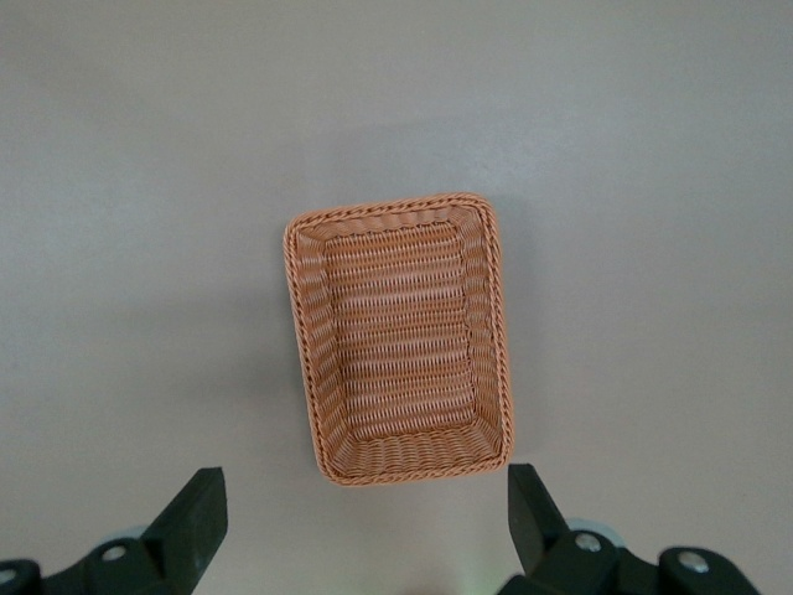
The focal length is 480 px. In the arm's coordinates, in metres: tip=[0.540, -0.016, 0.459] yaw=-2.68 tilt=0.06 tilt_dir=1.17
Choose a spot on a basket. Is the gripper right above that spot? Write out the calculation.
Basket: at (394, 282)
Going straight down, the gripper lands at: (404, 291)
Gap right in the image ≈ -0.012 m
Gap up in the image ≈ 0.012 m
Image right, in the arm's axes = (cos(yaw), sin(yaw)) = (cos(-2.68), sin(-2.68)) = (-0.895, -0.445)
Image up, in the arm's axes = (-sin(yaw), cos(yaw)) = (0.445, -0.895)
Move = gap right × image right + gap up × image up = -0.012 × (-0.895, -0.445) + 0.012 × (0.445, -0.895) = (0.016, -0.005) m
Goal = tip + move = (0.540, -0.016) + (0.016, -0.005) = (0.556, -0.021) m
Distance to move = √(0.016² + (-0.005)²) = 0.017 m
Lined up (within 0.02 m)? 0.017 < 0.02, so yes
